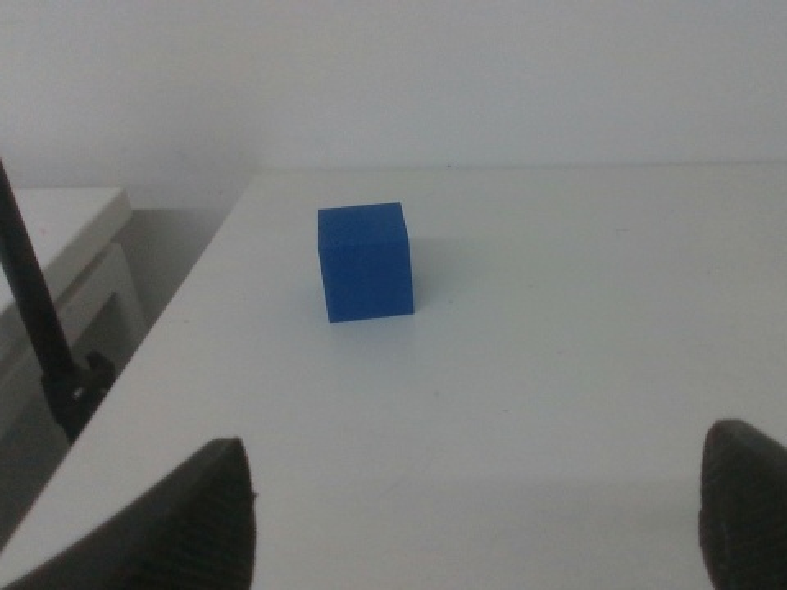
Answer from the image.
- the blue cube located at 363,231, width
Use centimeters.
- 5.0 cm.
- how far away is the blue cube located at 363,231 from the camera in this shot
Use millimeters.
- 438 mm.
